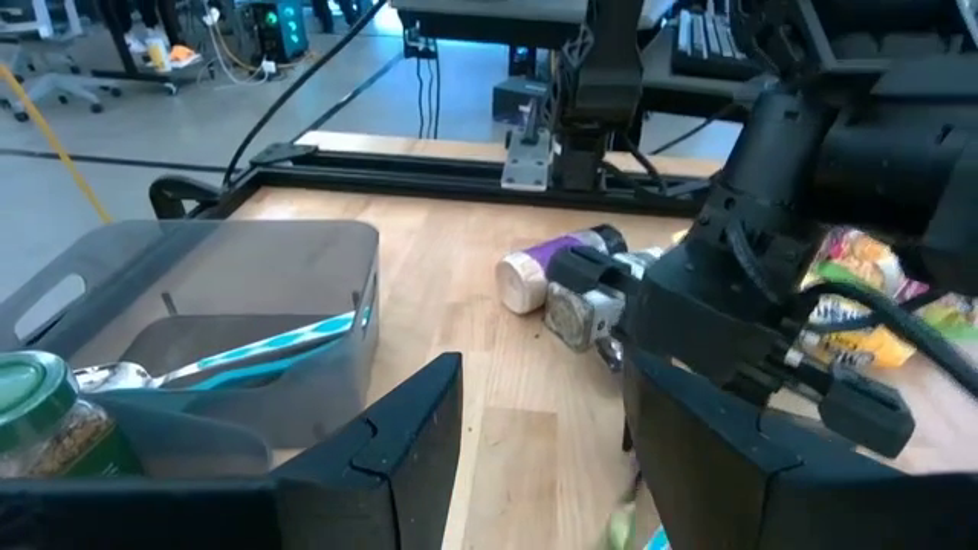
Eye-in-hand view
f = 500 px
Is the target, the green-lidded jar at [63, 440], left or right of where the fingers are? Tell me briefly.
In this image, the green-lidded jar at [63, 440] sits on the gripper's left.
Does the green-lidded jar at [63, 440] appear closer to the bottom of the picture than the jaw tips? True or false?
True.
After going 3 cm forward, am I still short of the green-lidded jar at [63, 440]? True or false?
true
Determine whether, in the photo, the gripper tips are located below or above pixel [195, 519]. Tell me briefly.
The gripper tips appear above pixel [195, 519] in the photo.
